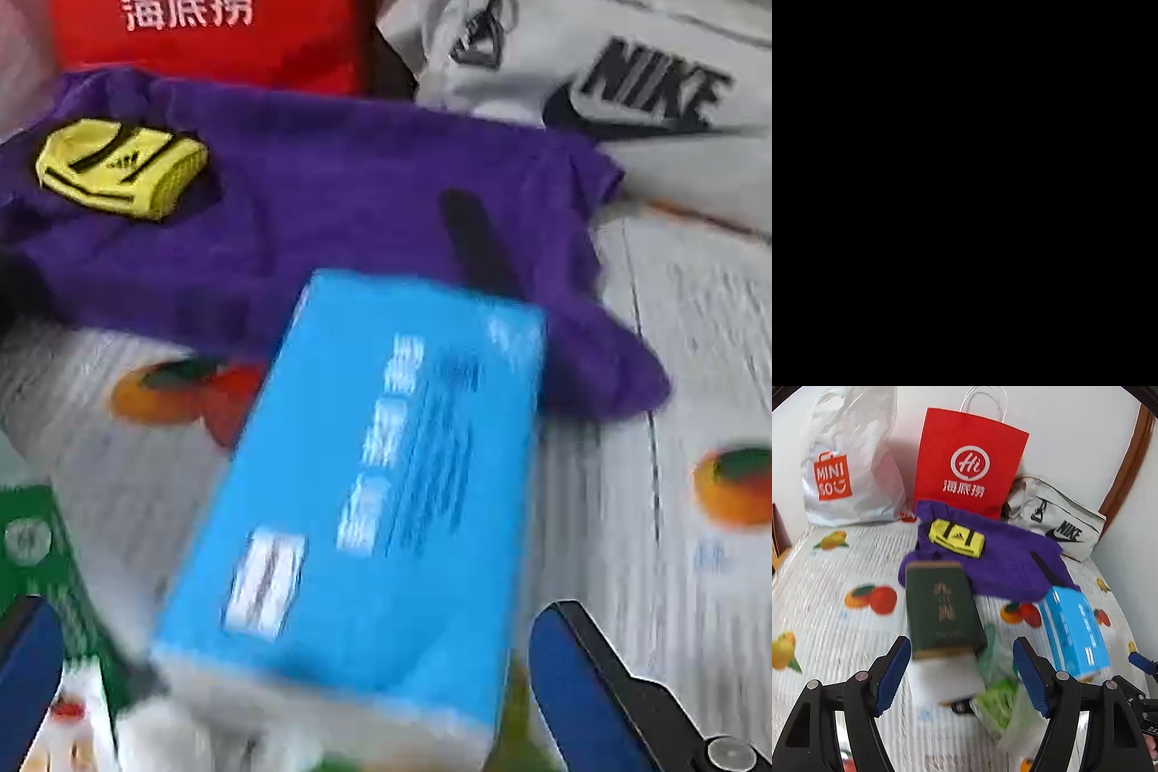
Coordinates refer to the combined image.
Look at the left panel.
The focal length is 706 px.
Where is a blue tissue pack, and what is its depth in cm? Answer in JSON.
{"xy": [363, 501], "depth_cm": 18.5}
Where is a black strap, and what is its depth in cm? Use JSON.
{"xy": [482, 243], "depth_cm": 35.3}
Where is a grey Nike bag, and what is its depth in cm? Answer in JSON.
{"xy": [647, 64], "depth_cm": 33.9}
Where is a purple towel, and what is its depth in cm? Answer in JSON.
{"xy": [316, 238], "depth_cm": 36.4}
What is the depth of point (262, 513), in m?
0.186
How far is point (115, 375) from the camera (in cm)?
31.0
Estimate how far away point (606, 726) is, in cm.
8.0
